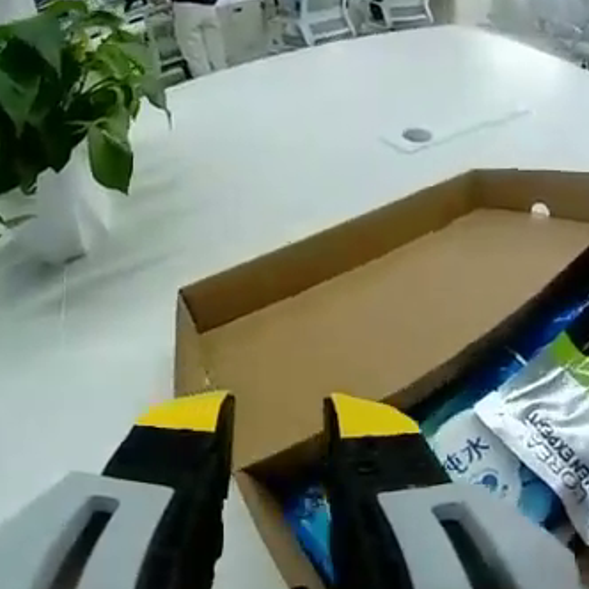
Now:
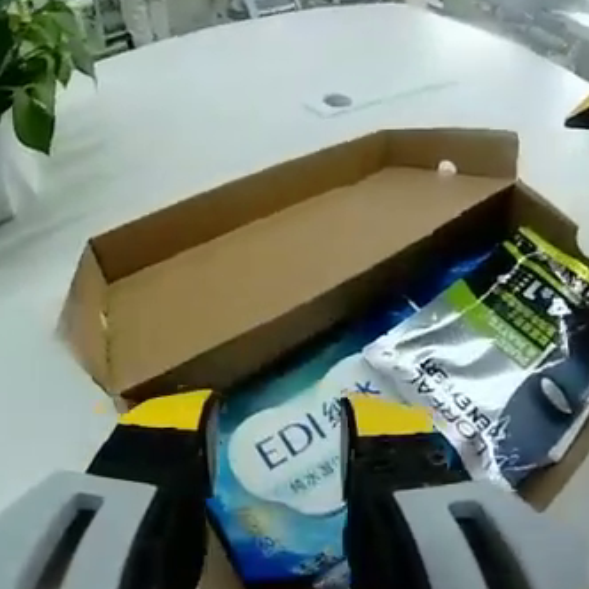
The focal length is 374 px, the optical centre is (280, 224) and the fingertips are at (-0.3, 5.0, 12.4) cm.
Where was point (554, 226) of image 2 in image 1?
out of view
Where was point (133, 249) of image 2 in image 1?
[227, 298]
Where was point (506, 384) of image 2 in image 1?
out of view
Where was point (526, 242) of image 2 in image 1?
out of view
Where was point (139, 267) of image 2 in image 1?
[233, 317]
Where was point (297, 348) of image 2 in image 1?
[415, 407]
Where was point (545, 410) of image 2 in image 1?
out of view
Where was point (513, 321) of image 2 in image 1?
out of view
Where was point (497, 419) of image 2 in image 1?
out of view
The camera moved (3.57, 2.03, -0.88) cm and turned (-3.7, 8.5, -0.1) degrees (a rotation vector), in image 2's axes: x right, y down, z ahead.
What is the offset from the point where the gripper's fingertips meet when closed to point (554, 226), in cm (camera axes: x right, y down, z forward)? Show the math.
Match in image 1: out of view, so can't triangulate
Estimated depth ≈ 21.4 cm
Right of the camera ≈ 19.5 cm
Down from the camera ≈ 0.1 cm
Offset = (right, down, depth) − fingertips = (19.5, 0.1, 21.4) − (-0.3, 5.0, 12.4) = (19.8, -4.9, 9.0) cm
Between the fingers? no
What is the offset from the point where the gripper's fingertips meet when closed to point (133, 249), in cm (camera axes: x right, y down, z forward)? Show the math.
Match in image 1: (227, 298)
Lens distortion: too large to triangulate
Estimated depth ≈ 28.3 cm
Right of the camera ≈ -11.7 cm
Down from the camera ≈ 2.0 cm
Offset = (right, down, depth) − fingertips = (-11.7, 2.0, 28.3) − (-0.3, 5.0, 12.4) = (-11.4, -3.0, 15.9) cm
Between the fingers? no
